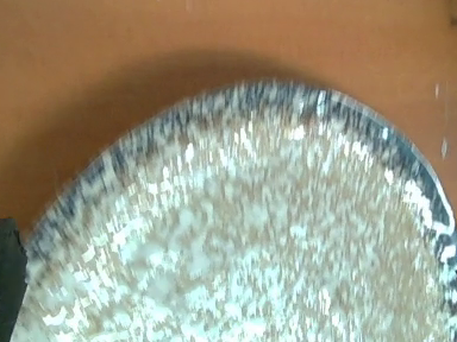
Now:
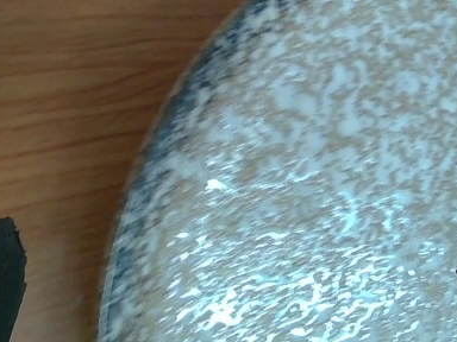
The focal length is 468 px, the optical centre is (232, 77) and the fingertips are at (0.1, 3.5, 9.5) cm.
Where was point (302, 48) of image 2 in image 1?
[146, 200]
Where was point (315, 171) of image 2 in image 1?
[164, 316]
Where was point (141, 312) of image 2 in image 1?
out of view
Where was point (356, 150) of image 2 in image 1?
[205, 289]
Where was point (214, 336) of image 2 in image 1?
out of view
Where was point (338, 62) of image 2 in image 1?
[184, 207]
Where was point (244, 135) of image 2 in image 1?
[87, 294]
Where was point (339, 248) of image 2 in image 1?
out of view
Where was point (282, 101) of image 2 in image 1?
[128, 253]
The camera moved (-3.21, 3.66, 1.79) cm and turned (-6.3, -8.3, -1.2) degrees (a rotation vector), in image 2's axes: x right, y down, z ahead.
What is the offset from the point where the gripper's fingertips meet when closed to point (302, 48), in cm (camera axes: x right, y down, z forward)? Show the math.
In image 1: (146, 200)
Lens distortion: small
With the camera's turn undone = (146, 200) rotated by (6.3, 8.3, 1.2) degrees = (214, 144)
Disparity in y = 144 - 48 = 96 px
Pixels from centre = 144 - 77 = 67 px
Depth = (focal length * move down - pixels from centre * move ahead) / disparity = (468 * 3.66 - 67 * 1.79) / 96 = (1712.88 - 119.93) / 96 = 1592.95 / 96 = 16.6 cm
Right of the camera = (x - centre x) * depth / focal length = (302 - 232) * 16.6 / 468 = 2.5 cm
Down from the camera = (y - centre y) * depth / focal length = (48 - 77) * 16.6 / 468 = -1.0 cm
Offset = (right, down, depth) - fingertips = (2.5, -1.0, 16.6) - (0.1, 3.5, 9.5) = (2.4, -4.5, 7.1) cm
Between the fingers? no
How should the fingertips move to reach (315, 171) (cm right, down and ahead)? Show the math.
In image 1: (164, 316)
Lens distortion: small
With the camera's turn undone = (164, 316) rotated by (6.3, 8.3, 1.2) degrees = (230, 251)
Disparity in x = 230 - 315 = -85 px
Pixels from centre = 230 - 232 = -2 px
Depth = (focal length * move right - pixels from centre * move ahead) / disparity = (468 * (-3.21) - (-2) * 1.79) / (-85) = (-1502.28 - (-3.58)) / (-85) = -1498.7 / (-85) = 17.6 cm
Right of the camera = (x - centre x) * depth / focal length = (315 - 232) * 17.6 / 468 = 3.1 cm
Down from the camera = (y - centre y) * depth / focal length = (171 - 77) * 17.6 / 468 = 3.5 cm
Offset = (right, down, depth) - fingertips = (3.1, 3.5, 17.6) - (0.1, 3.5, 9.5) = (3.0, 0.0, 8.1) cm
Between the fingers? no
